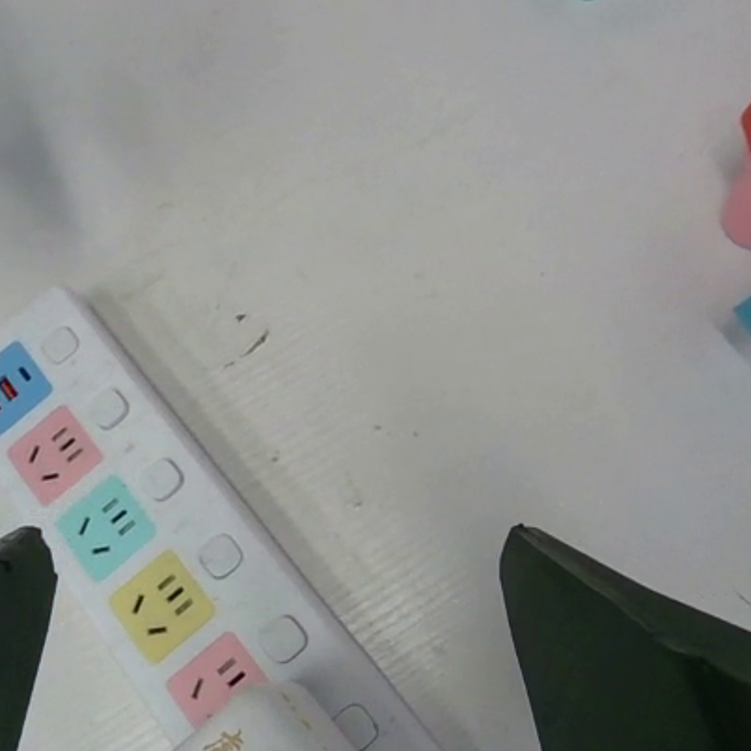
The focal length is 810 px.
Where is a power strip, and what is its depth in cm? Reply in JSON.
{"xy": [217, 625], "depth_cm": 31.2}
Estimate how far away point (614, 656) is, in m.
0.100
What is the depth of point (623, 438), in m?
0.331
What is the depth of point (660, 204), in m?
0.357
